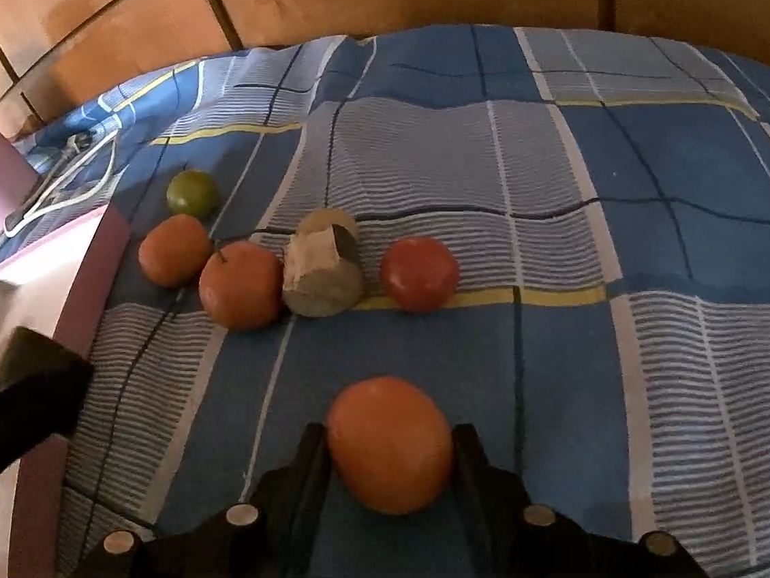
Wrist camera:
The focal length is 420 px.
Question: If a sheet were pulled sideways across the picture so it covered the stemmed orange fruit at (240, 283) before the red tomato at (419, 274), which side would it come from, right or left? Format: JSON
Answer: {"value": "left"}

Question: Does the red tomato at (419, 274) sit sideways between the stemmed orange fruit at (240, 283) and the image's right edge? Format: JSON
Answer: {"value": "yes"}

